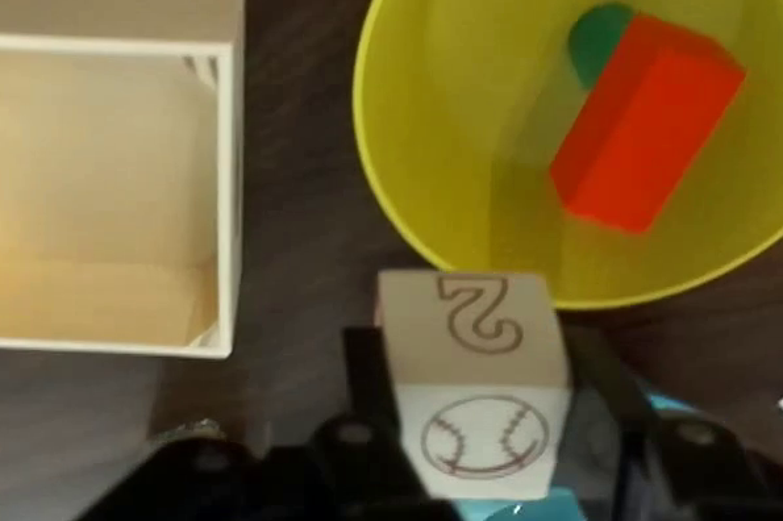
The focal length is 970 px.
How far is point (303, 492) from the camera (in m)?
0.122
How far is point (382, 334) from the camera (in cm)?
16.0
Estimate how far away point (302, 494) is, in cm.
12.1
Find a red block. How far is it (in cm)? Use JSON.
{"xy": [671, 78], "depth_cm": 28.4}
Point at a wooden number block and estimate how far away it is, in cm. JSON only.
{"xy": [473, 338], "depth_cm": 15.7}
